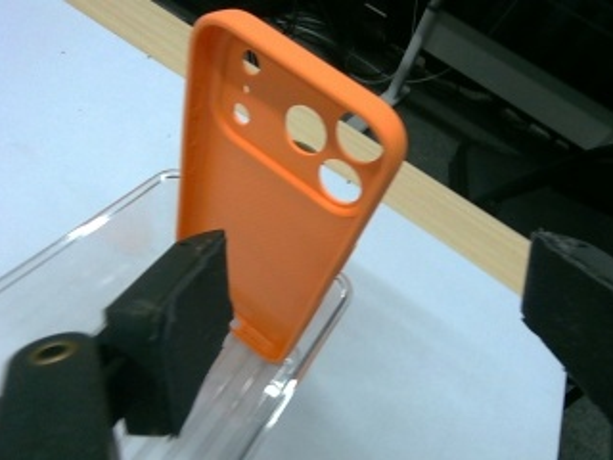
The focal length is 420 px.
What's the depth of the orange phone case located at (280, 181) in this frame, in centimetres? Somewhere near 14.8 cm.
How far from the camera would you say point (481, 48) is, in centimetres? Close to 140.8 cm.
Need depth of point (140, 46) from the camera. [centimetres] About 39.3 cm from the camera.
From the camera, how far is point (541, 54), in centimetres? Close to 147.4 cm.
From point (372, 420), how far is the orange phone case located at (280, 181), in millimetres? Just about 142 mm.
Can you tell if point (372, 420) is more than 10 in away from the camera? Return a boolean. false
